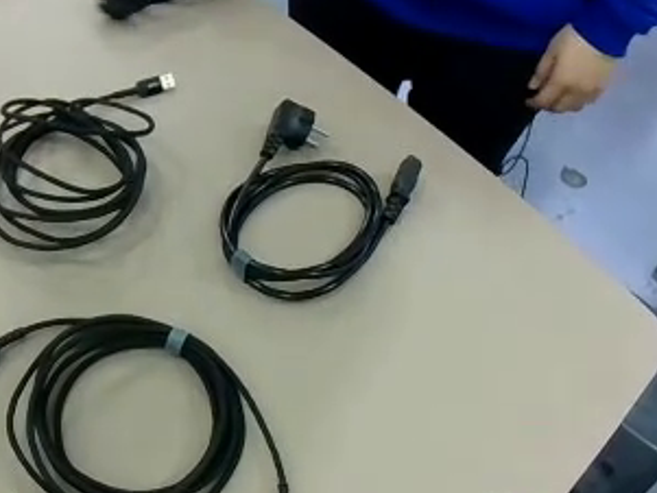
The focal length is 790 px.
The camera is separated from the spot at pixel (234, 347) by 530 millimetres.
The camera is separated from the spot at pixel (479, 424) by 538 millimetres.
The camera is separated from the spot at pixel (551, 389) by 572 millimetres.
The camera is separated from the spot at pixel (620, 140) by 2297 millimetres.
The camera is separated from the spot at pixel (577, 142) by 2235 millimetres.
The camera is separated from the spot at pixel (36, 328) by 496 millimetres.
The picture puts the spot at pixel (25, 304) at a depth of 511 millimetres.
